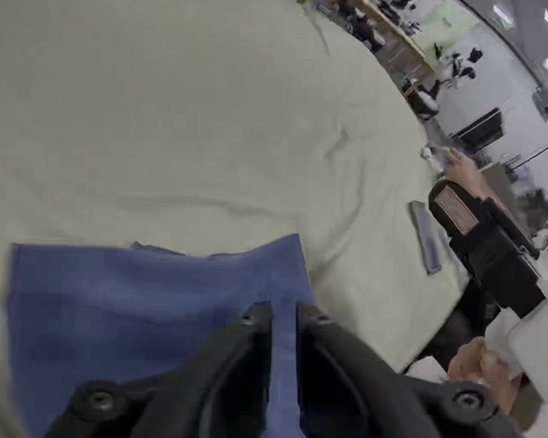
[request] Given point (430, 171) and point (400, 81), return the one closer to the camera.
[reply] Point (430, 171).
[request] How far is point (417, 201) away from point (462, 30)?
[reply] 203.0 in.
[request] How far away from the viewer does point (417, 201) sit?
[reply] 18.8 in.
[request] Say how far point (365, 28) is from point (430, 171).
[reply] 154.4 in.
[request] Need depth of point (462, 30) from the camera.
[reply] 104.4 in.
